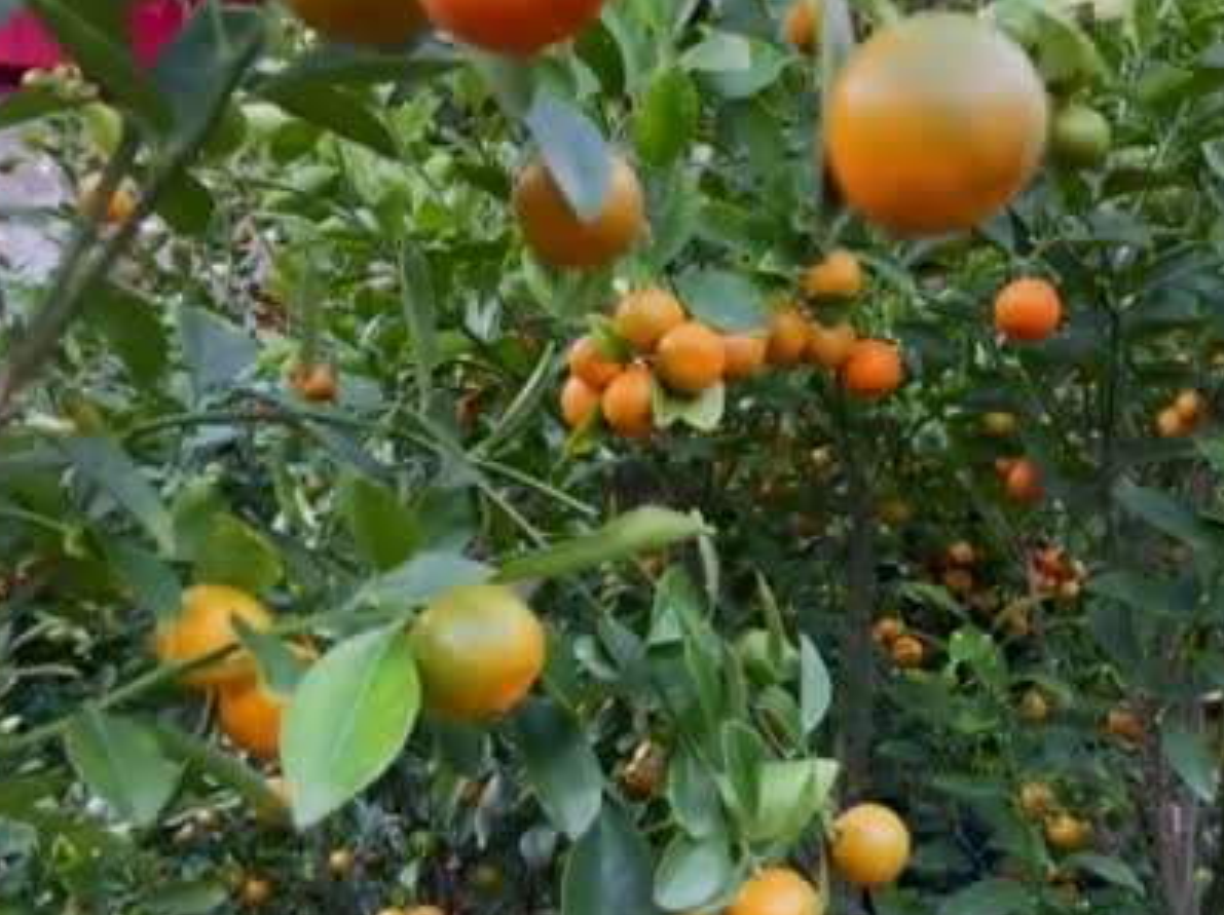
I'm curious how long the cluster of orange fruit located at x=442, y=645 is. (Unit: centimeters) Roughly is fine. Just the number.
10
